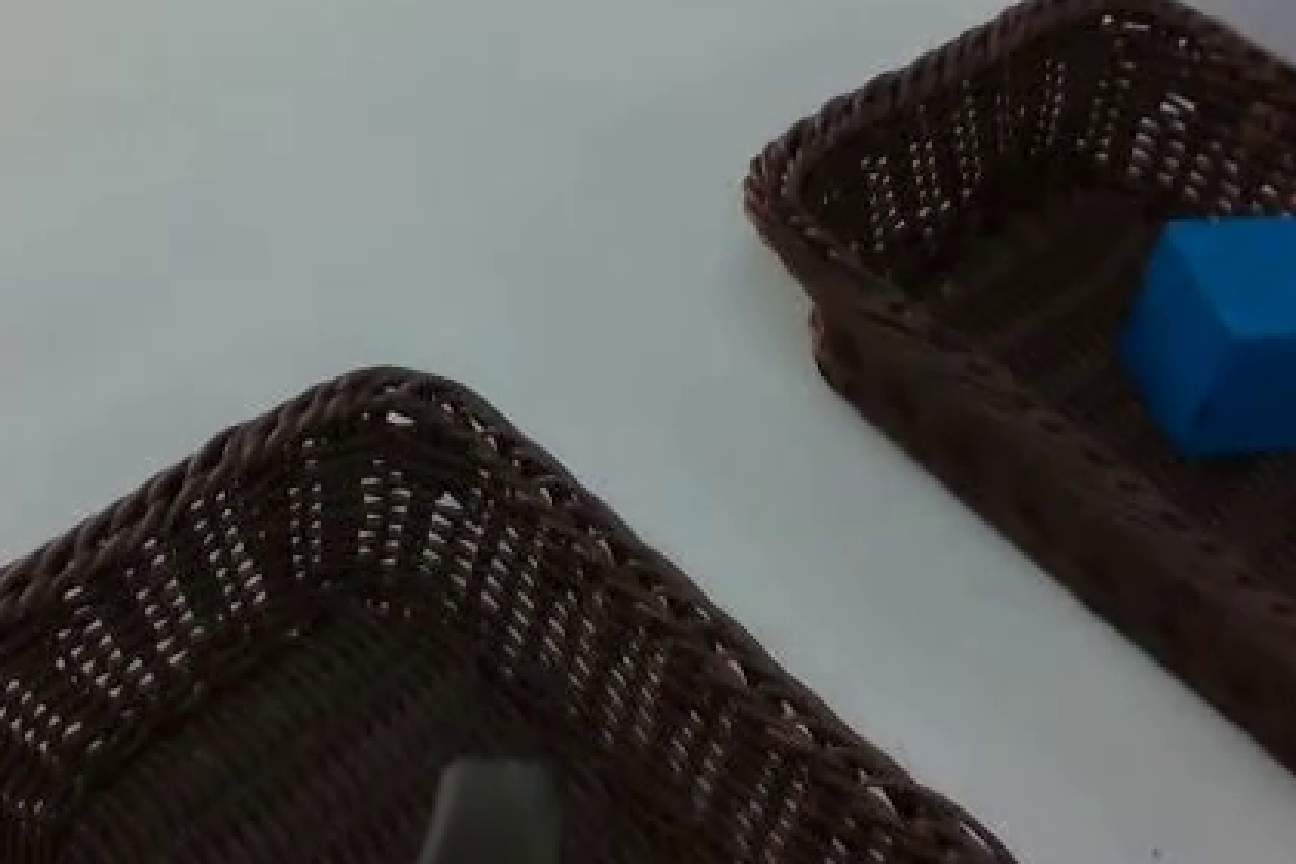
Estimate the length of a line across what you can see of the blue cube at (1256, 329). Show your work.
Actual span ≈ 6.8 cm
Edge pixels: (1252, 221), (1262, 452)
Apparent span = √((1262 − 1252)² + (452 − 221)²) = 231 px
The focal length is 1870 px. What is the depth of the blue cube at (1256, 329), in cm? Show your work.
Distance from the camera = focal length × actual span / apparent span = 1870 × 6.8 / 231 = 55.0 cm
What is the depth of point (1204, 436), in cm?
55.4
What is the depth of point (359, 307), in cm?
62.1
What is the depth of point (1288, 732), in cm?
50.0
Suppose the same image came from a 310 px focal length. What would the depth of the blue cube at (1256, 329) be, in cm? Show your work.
Distance from the camera = focal length × actual span / apparent span = 310 × 6.8 / 231 = 9.1 cm
